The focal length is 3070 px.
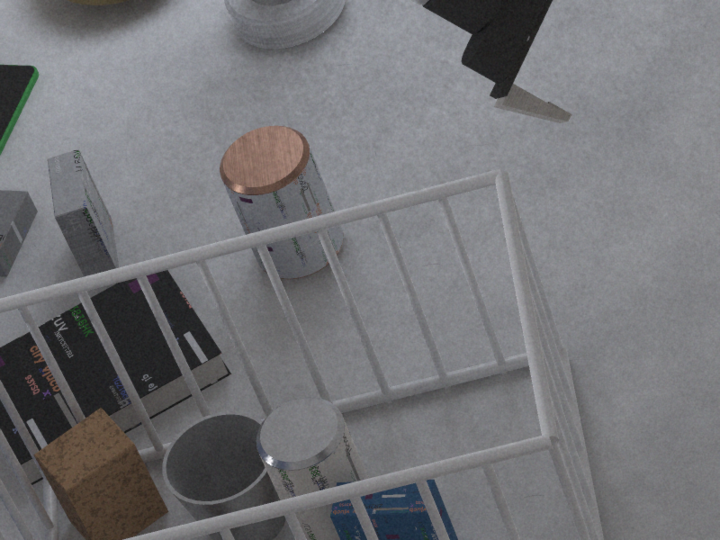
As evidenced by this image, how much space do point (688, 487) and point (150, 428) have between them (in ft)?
1.376

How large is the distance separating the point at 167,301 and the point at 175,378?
84 millimetres

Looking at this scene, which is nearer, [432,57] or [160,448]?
[160,448]

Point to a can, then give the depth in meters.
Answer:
(309, 457), 2.186 meters

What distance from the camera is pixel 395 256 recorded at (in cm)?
224.6

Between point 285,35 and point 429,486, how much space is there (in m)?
0.602

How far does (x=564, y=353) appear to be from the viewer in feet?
7.666

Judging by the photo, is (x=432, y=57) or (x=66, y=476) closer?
(x=66, y=476)

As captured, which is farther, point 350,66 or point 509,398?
point 350,66

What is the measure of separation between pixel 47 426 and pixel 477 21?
496mm

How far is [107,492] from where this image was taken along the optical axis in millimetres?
2299

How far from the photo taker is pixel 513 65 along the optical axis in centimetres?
219.1

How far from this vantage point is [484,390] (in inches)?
92.42

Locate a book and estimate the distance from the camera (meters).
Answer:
(96, 368), 2.431 meters

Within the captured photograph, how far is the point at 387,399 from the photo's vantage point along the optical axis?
2357 millimetres

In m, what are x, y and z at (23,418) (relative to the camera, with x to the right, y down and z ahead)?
(-0.265, 0.117, 2.417)

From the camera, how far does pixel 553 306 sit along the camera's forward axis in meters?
2.386

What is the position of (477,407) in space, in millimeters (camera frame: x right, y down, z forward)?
(89, 105, 2338)

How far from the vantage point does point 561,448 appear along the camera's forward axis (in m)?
2.108
